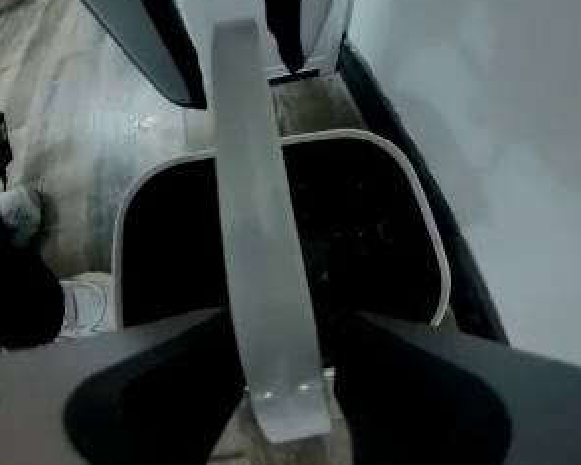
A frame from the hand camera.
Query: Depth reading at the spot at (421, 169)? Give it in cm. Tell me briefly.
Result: About 43.0cm from the camera.
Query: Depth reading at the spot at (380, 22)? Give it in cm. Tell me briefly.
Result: About 38.2cm from the camera.
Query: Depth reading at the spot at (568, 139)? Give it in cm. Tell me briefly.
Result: About 18.1cm from the camera.
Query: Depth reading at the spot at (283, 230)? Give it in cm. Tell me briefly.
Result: About 10.0cm from the camera.
